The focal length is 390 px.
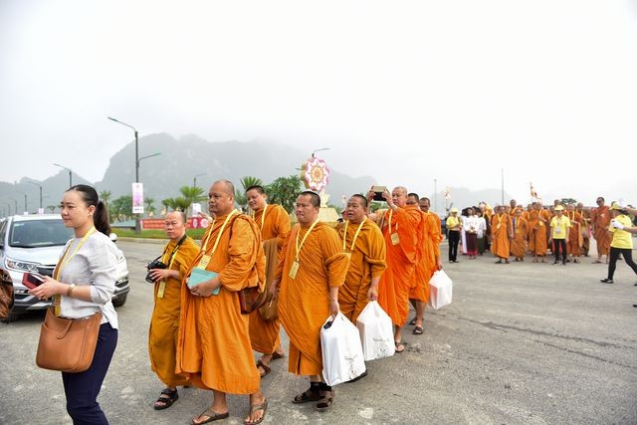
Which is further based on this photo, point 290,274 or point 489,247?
point 489,247

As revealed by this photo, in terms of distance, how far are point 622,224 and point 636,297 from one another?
1.39m

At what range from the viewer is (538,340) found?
4805 millimetres

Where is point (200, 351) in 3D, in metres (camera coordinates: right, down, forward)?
(-0.91, 1.08, 3.03)

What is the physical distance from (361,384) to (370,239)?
4.55 ft

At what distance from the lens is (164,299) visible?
3340 mm

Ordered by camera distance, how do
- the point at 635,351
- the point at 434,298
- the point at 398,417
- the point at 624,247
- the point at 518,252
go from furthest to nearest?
the point at 518,252 > the point at 624,247 > the point at 434,298 > the point at 635,351 > the point at 398,417

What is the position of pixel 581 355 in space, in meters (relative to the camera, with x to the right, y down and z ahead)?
(2.88, 1.57, 4.29)

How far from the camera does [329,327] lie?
3.20 metres

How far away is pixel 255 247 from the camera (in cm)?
315

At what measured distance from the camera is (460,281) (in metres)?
9.20

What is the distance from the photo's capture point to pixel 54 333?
7.34ft

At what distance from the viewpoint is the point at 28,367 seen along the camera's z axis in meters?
4.18

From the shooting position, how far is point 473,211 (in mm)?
14766

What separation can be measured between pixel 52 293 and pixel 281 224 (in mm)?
2688

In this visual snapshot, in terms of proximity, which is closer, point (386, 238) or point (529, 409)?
point (529, 409)

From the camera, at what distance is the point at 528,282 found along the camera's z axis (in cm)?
879

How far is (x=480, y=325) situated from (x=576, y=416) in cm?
250

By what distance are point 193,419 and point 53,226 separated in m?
5.62

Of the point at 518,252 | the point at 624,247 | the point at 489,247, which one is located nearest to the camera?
the point at 624,247

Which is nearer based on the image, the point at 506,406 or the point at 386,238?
the point at 506,406

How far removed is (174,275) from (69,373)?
42.8 inches

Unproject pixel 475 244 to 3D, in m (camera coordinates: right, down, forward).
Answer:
(5.71, 1.16, 14.25)
